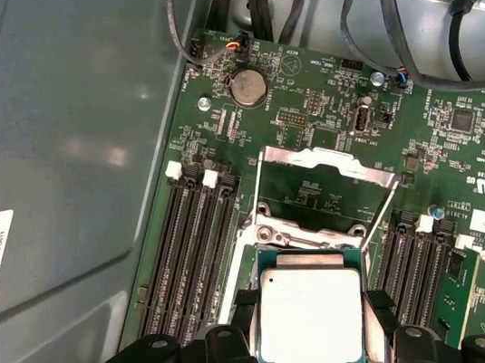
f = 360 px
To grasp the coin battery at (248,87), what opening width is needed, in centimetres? ~2.2 centimetres.
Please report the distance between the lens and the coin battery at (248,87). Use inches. ~8.0 inches.
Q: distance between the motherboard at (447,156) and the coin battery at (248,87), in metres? ~0.118 metres.
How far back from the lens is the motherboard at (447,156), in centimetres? ~20.1 centimetres.
